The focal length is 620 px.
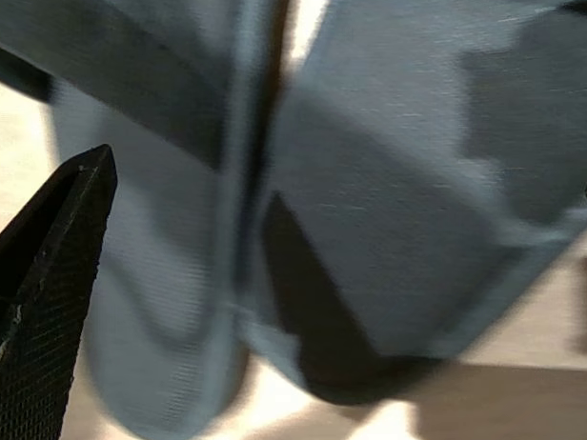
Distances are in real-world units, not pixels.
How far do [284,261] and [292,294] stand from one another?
11 mm

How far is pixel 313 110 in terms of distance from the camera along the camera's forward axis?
0.180 m

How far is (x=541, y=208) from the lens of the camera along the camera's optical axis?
0.540 feet

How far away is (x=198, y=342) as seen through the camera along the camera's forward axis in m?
0.218

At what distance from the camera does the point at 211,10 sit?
0.184 m

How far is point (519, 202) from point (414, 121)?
37mm

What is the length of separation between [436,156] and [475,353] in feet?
0.196

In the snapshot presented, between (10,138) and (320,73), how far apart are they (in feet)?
0.475

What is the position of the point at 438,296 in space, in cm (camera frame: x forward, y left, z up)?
(18.3, -4.3, -2.3)

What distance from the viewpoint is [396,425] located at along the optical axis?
196mm

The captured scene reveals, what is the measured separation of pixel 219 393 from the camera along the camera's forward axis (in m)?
0.223

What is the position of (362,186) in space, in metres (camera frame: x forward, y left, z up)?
(0.186, -0.021, 0.010)

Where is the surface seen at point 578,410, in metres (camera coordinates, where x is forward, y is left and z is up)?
(0.178, -0.082, -0.055)

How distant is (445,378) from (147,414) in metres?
0.117

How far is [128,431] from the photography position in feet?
0.817

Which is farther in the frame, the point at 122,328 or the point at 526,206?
the point at 122,328

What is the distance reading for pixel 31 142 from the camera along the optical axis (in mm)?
245

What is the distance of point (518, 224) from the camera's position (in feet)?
0.551

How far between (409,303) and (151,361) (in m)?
0.100
